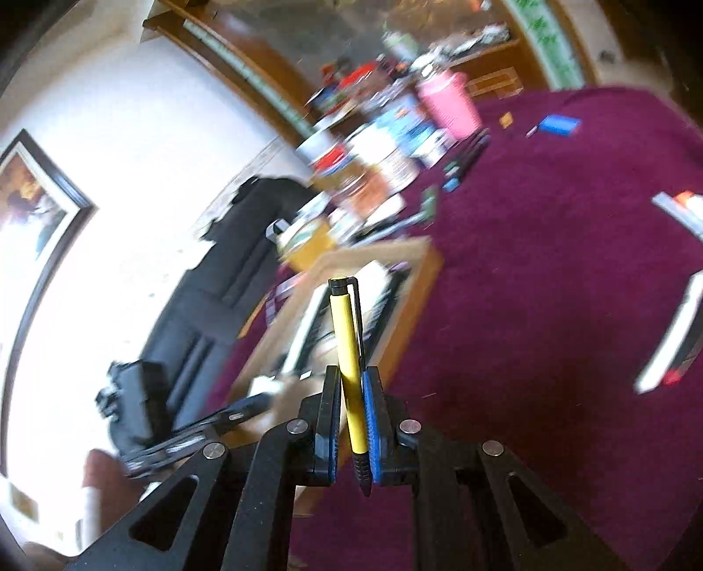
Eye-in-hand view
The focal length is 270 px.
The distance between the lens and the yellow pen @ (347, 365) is 0.111 m.
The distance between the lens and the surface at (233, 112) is 1.425 m.
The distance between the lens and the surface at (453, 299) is 0.259 m.
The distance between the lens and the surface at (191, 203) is 1.342 m.
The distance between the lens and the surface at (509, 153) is 0.326 m.
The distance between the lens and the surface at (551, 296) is 0.187 m.
